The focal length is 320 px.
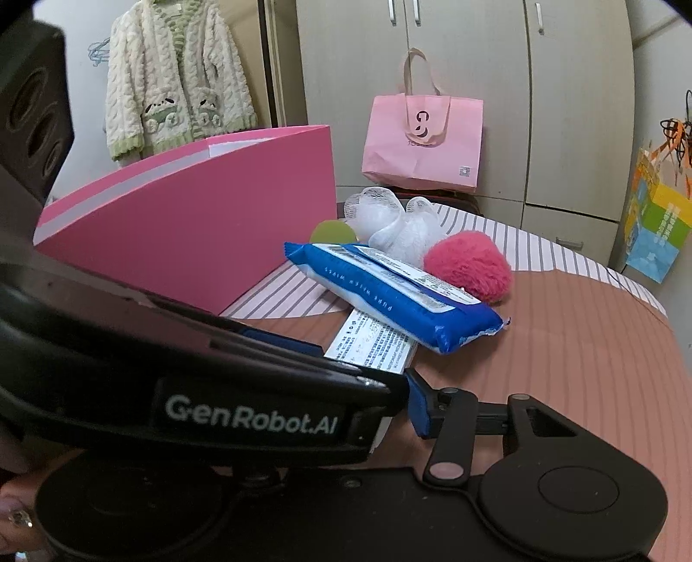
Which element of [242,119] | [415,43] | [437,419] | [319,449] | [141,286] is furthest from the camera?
[242,119]

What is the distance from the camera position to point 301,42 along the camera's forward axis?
77.6 centimetres

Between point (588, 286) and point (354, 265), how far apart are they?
0.212 m

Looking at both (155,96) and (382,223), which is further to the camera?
(155,96)

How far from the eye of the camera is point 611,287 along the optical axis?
0.732 feet

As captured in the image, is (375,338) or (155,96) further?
(155,96)

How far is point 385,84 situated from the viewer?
0.789 meters

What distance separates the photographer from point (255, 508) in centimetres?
4.7

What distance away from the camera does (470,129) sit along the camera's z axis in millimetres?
690

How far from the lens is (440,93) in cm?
74.4

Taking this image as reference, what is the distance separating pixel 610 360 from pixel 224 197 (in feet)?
0.932

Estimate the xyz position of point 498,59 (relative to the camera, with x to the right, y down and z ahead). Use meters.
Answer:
(0.409, -0.683, 0.623)

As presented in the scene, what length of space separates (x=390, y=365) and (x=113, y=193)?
0.349 metres

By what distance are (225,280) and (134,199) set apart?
0.096m

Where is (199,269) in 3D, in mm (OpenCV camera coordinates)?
(-101, -25, 200)

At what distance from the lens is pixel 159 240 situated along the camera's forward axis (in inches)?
6.51

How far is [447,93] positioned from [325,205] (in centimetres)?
72.3

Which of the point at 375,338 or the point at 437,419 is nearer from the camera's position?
the point at 437,419

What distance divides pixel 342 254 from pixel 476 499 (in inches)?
6.14

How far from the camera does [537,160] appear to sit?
75.3 centimetres

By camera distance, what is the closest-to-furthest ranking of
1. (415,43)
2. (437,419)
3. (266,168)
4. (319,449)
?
(319,449)
(437,419)
(266,168)
(415,43)

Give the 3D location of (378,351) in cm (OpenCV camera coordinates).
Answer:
(1.4, 2.2, 15.7)

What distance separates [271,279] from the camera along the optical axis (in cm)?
26.4
